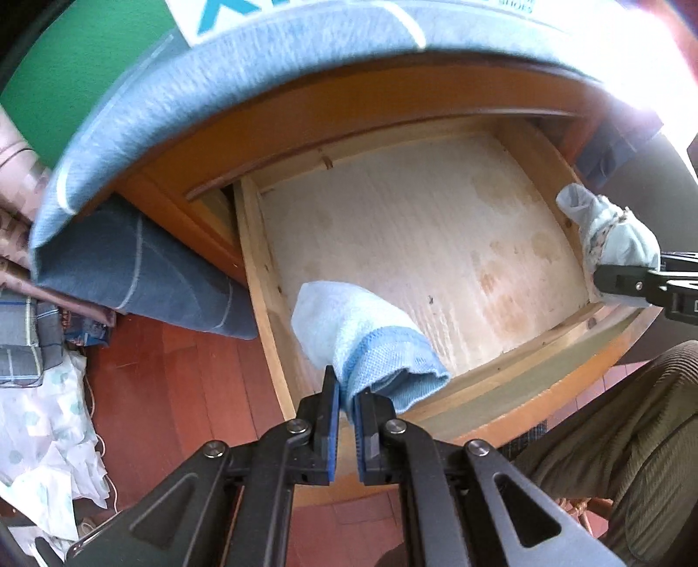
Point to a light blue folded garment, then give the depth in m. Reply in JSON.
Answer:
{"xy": [357, 331], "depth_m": 0.113}

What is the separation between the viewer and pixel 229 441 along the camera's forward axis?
46.9 centimetres

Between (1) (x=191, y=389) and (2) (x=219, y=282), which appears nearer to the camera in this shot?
(2) (x=219, y=282)

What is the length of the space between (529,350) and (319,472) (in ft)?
0.69

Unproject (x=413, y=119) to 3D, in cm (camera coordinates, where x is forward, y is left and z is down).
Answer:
(13.7, -4.4, -11.4)

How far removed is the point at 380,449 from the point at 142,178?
17.8cm

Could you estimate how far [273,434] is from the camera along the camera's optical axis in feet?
0.24

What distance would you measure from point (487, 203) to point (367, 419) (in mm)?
285

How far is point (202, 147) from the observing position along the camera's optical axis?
0.11m

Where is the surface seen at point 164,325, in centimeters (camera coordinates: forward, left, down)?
(56.2, 45.3, 6.3)

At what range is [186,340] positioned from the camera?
1.779 feet

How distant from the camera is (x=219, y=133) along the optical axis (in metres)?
0.11

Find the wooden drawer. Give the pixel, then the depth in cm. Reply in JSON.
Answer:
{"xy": [261, 279], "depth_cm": 21.1}

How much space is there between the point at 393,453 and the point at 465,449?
2.2 cm

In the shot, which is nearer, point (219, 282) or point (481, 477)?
point (481, 477)

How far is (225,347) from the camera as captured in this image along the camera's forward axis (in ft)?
1.72

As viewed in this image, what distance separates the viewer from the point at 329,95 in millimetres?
109

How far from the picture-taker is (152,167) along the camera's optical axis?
0.11m

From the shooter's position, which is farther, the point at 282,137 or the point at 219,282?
the point at 219,282

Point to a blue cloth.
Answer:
(244, 65)
